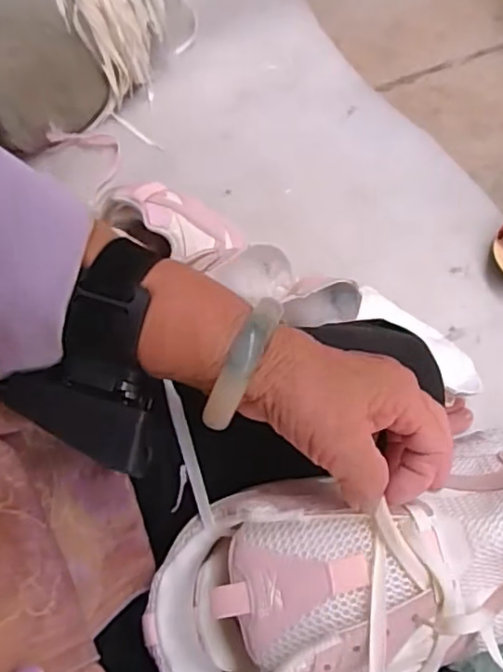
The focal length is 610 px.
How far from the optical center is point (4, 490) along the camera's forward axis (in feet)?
0.868

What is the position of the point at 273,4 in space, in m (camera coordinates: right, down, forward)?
(0.046, -0.527, 1.040)

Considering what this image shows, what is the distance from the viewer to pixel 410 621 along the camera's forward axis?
28.5cm

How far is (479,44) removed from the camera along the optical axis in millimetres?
978

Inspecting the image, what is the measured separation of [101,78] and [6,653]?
2.846ft

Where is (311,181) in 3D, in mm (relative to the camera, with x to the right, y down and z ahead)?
(94, -215, 894)

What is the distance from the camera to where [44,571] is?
243 mm

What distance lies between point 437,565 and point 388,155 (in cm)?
68.7

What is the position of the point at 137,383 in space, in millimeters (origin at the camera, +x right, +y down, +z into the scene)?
(-50, 24, 288)

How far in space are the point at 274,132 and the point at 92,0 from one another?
28.3 centimetres

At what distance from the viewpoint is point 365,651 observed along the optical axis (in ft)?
0.917

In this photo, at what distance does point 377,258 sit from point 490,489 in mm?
574

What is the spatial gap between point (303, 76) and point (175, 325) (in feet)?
2.762

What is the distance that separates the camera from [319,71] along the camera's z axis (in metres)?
0.996

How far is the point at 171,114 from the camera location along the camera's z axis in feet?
3.245

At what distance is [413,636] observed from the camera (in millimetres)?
295

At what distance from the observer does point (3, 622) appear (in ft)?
0.705
